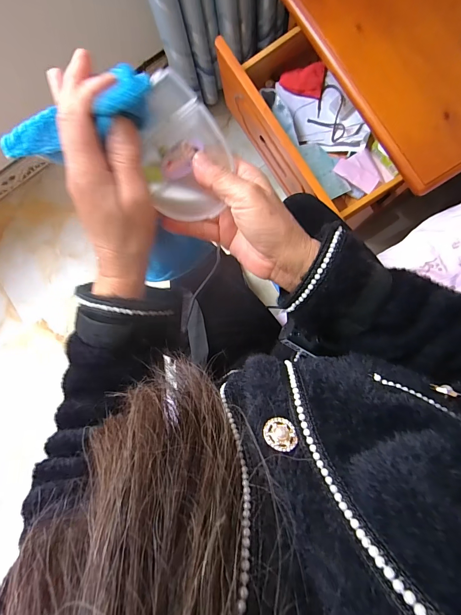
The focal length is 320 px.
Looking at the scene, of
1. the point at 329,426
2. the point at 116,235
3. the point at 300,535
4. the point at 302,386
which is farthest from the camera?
the point at 116,235

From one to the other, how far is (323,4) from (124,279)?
2.175 ft

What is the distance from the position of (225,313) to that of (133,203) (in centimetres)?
33.4

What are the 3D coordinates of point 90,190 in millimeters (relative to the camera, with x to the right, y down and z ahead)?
(-98, -82, 228)

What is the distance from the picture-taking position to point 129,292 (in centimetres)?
26.2

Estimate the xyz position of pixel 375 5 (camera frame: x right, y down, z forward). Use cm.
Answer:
(25.3, -52.8, 56.7)

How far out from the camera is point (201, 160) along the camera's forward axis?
0.828 feet

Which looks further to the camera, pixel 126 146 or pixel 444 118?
pixel 444 118

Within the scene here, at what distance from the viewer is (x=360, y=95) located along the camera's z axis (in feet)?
1.86

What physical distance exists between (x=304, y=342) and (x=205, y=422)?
12.9 cm

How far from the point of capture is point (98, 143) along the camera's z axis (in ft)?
0.75

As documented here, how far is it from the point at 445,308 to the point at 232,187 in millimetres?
187

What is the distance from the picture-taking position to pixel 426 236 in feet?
1.90

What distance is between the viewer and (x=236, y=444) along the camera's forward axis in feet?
0.68

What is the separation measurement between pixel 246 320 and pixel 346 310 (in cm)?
29.9

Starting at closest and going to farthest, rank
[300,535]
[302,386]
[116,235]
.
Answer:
[300,535]
[302,386]
[116,235]

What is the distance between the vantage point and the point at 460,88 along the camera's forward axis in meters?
0.55

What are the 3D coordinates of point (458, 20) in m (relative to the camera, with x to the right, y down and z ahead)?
(0.391, -0.490, 0.555)

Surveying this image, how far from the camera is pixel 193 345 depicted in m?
0.48

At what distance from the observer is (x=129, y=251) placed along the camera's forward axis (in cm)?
24.8

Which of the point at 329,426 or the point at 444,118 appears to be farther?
the point at 444,118

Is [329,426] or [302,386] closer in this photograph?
[329,426]

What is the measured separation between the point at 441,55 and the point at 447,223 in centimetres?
28.5
